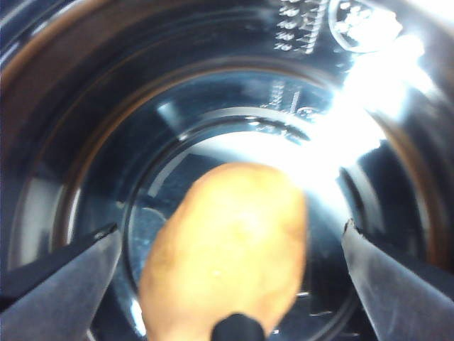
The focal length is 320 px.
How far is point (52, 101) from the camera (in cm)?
13.0
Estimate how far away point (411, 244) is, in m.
0.147
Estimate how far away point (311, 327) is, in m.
0.164
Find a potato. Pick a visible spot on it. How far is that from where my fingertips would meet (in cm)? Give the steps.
Where the fingertips would meet: pixel (232, 231), depth ~ 13.4 cm
Potato: pixel (228, 255), depth ~ 10.7 cm
Ahead = object depth - fingertip depth = 10.7 - 13.4 = -2.7 cm
Right of the fingertips ~ -0.1 cm
Down from the fingertips ~ 0.3 cm
Total distance = sqrt(ahead**2 + right**2 + down**2) = sqrt((-2.7)**2 + (-0.1)**2 + 0.3**2) = 2.7 cm
